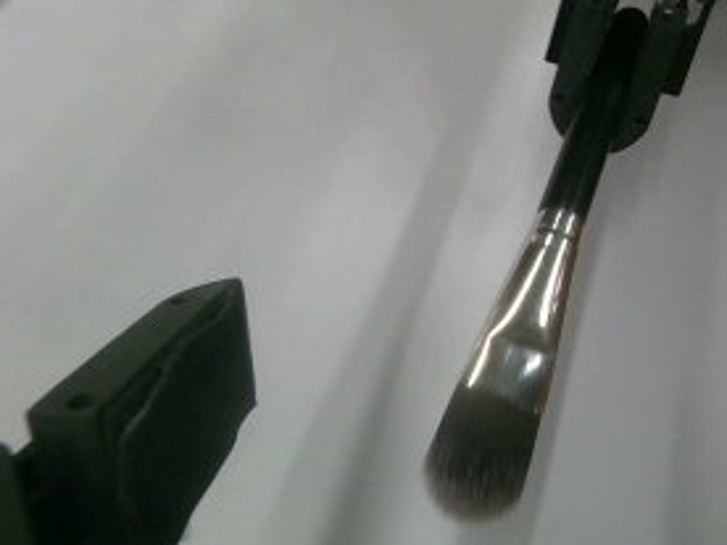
Which lies at the greater depth: the surface at <430, 188> or the surface at <335, 422>?
[a] the surface at <335, 422>
[b] the surface at <430, 188>
Answer: b
Which lies at the greater depth: the surface at <622, 201> or the surface at <517, 354>?
[a] the surface at <622, 201>
[b] the surface at <517, 354>
Answer: a
Which lies at the greater depth: the surface at <19, 140> or the surface at <106, 396>?
[a] the surface at <19, 140>
[b] the surface at <106, 396>
Answer: a
Could you tell me how far apart the surface at <106, 396> and the surface at <19, 140> really are?
[a] 11 cm
[b] 19 cm
Answer: b
From the camera, how far is the surface at <238, 106>?
[a] 22 cm
[b] 13 cm
Answer: a
